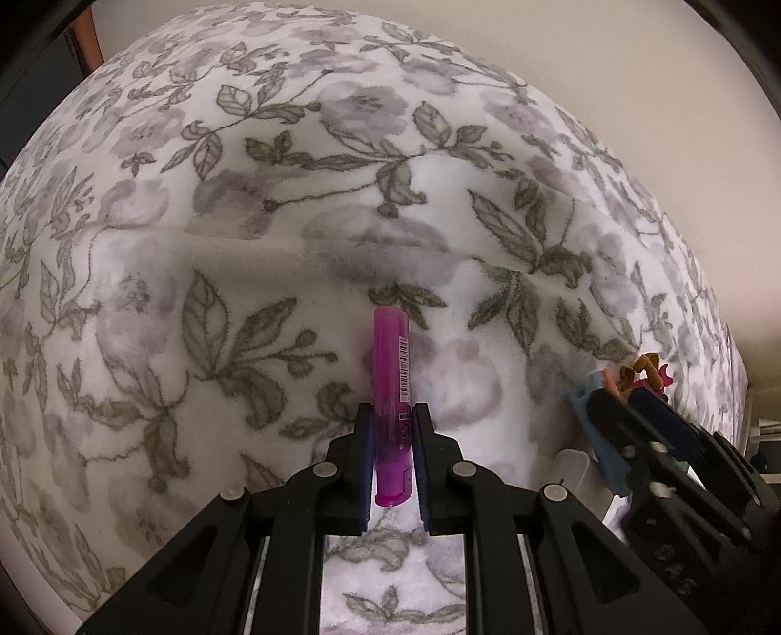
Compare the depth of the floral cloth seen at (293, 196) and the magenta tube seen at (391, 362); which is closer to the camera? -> The magenta tube
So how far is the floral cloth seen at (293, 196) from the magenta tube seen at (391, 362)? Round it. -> Approx. 10 cm
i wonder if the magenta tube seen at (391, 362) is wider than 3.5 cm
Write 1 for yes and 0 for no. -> 0
